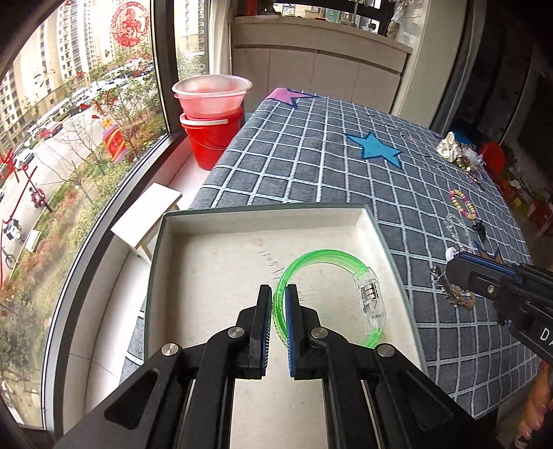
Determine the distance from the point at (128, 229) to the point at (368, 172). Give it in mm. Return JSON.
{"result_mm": 775}
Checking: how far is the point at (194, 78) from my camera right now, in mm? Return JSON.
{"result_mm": 865}
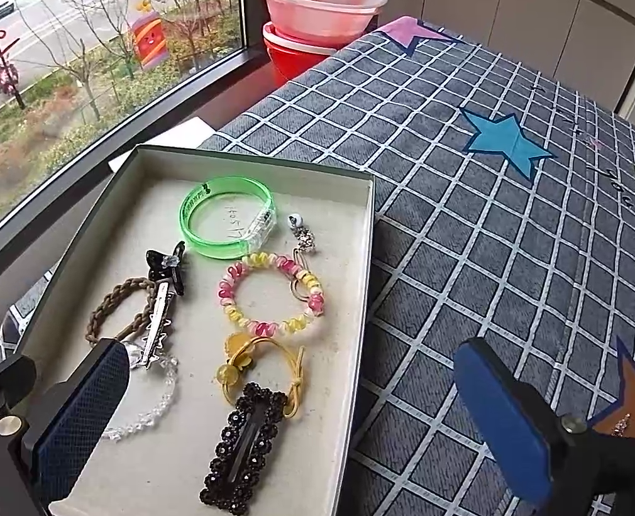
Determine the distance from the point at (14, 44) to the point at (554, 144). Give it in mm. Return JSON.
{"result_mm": 1015}
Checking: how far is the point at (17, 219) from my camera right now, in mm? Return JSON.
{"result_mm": 749}
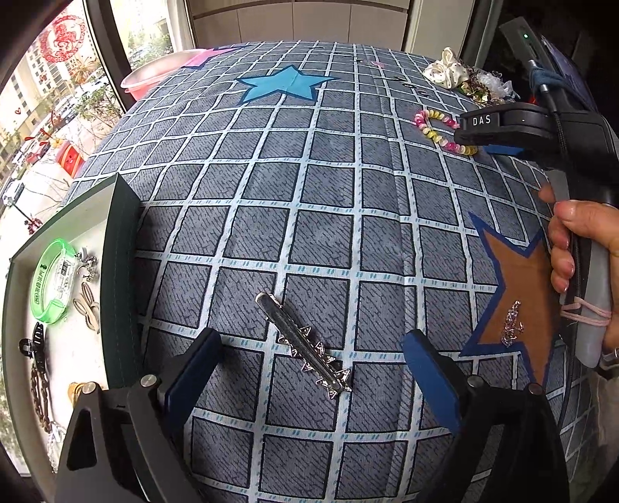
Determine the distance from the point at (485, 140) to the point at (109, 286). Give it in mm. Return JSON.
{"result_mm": 268}
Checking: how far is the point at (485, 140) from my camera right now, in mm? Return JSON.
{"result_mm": 130}
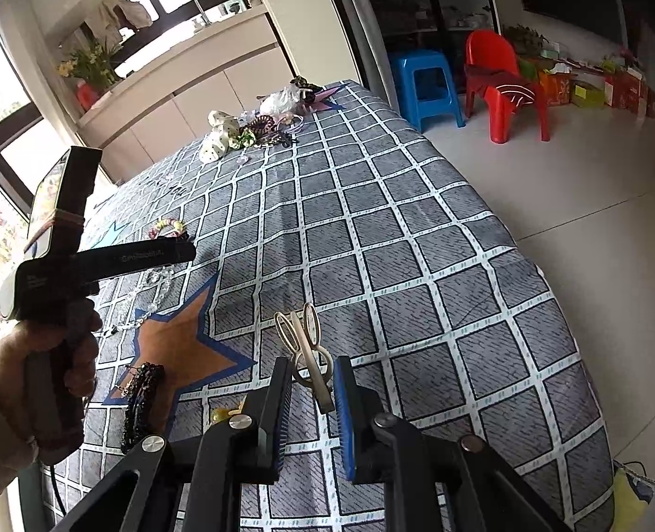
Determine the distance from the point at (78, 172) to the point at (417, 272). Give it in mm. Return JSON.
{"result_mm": 238}
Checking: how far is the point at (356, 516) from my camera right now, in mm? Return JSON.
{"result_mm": 99}
